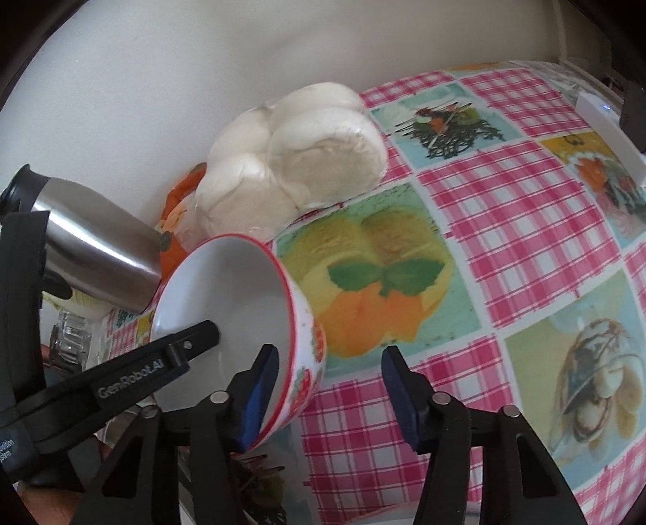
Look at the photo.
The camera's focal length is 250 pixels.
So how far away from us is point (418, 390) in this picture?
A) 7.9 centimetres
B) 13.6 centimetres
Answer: A)
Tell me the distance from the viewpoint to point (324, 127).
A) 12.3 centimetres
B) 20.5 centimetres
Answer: A)
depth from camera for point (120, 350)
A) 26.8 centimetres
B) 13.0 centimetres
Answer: A)
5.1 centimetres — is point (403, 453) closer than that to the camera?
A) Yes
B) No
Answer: B)
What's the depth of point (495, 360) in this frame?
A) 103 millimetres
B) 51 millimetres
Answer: A)
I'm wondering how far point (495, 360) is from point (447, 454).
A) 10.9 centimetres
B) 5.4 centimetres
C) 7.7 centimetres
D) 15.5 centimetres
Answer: C)
